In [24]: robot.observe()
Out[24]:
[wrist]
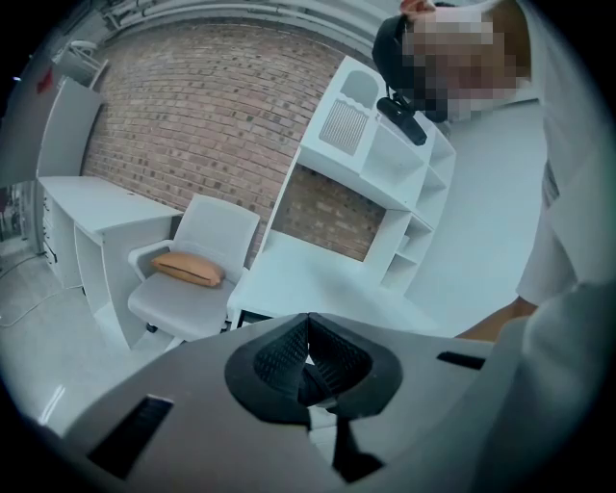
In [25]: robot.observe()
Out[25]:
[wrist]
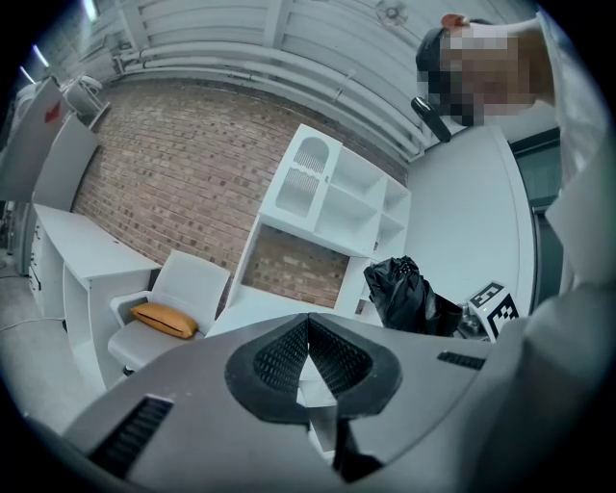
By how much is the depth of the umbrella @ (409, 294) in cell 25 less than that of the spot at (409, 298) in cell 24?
0.741 meters
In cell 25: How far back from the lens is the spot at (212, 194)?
0.886 meters
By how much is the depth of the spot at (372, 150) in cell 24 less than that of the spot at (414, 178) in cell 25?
0.580 meters
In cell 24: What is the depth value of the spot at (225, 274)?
0.786 meters
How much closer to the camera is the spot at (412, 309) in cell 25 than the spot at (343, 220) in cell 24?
0.834 meters
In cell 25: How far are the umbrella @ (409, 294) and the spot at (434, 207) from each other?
1.432 meters
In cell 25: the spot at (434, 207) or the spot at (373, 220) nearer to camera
the spot at (373, 220)
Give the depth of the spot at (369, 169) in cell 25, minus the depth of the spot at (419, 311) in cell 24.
0.261 meters
